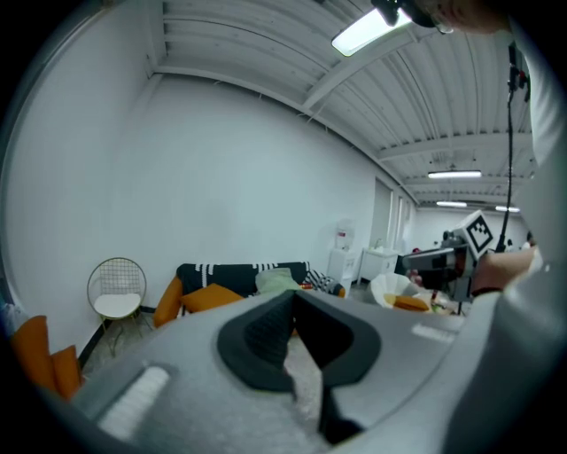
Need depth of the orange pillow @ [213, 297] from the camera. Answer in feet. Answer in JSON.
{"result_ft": 3.2}

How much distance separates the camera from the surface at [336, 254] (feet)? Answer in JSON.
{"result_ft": 7.2}

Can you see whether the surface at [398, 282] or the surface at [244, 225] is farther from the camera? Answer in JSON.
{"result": "surface at [398, 282]"}

